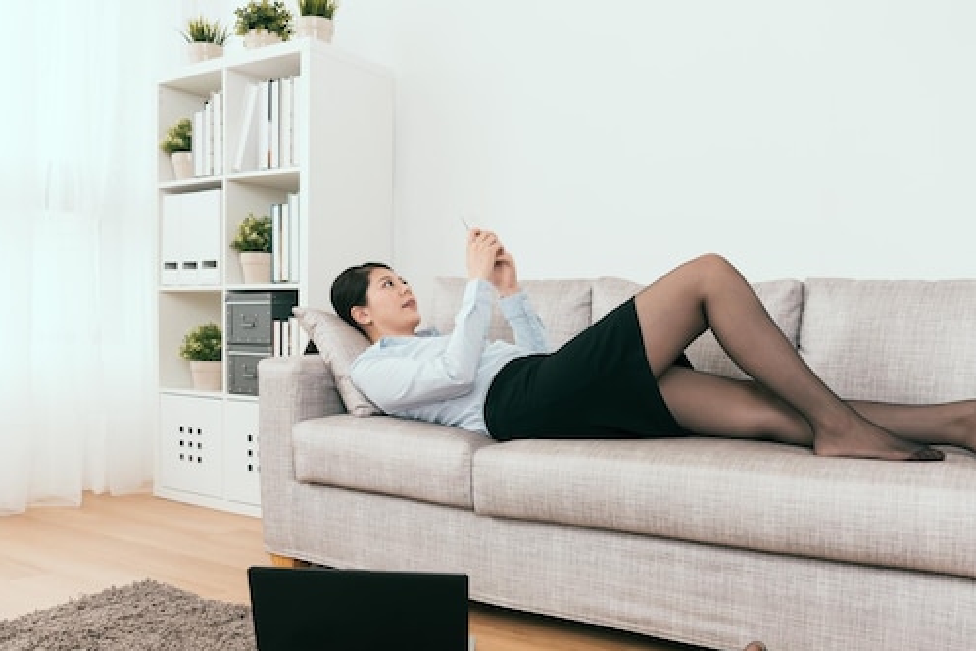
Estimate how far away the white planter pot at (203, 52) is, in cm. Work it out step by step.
Edges: (188, 54), (224, 48)
Actual span ≈ 13.9 cm
Span in the image = √((224 - 188)² + (54 - 48)²) = 36 px
Focal length ≈ 950 px
Depth = focal length × actual span / span in the image = 950 × 13.9 / 36 = 366.8 cm
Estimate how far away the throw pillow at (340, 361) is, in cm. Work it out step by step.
Edges: (318, 308), (377, 414)
Actual span ≈ 32.8 cm
Span in the image = √((377 - 318)² + (414 - 308)²) = 121 px
Depth = focal length × actual span / span in the image = 950 × 32.8 / 121 = 257.5 cm
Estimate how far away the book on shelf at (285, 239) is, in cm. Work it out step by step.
Edges: (289, 193), (290, 284)
Actual span ≈ 32.2 cm
Span in the image = √((290 - 289)² + (284 - 193)²) = 91 px
Depth = focal length × actual span / span in the image = 950 × 32.2 / 91 = 336.2 cm
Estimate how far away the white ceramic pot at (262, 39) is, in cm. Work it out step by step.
Edges: (243, 43), (280, 36)
Actual span ≈ 13.9 cm
Span in the image = √((280 - 243)² + (43 - 36)²) = 38 px
Depth = focal length × actual span / span in the image = 950 × 13.9 / 38 = 347.5 cm
